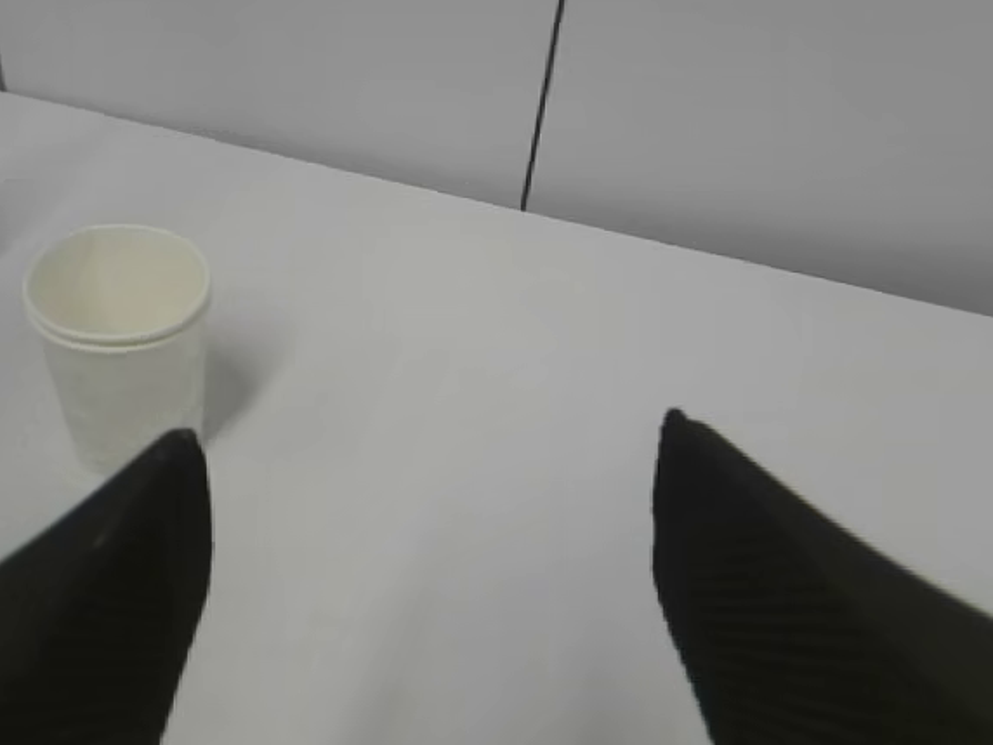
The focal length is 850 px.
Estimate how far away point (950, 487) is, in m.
0.408
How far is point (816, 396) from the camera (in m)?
0.452
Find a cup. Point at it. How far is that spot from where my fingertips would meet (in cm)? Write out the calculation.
Where the fingertips would meet: pixel (433, 474), depth ≈ 12.1 cm
Cup: pixel (120, 337), depth ≈ 29.5 cm
Forward = object depth - fingertip depth = 29.5 - 12.1 = 17.4 cm
Right of the fingertips ≈ -10.9 cm
Down from the fingertips ≈ -1.1 cm
Straight-line distance = sqrt(forward^2 + right^2 + down^2) = sqrt(17.4^2 + (-10.9)^2 + (-1.1)^2) = 20.6 cm
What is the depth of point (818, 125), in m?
0.531
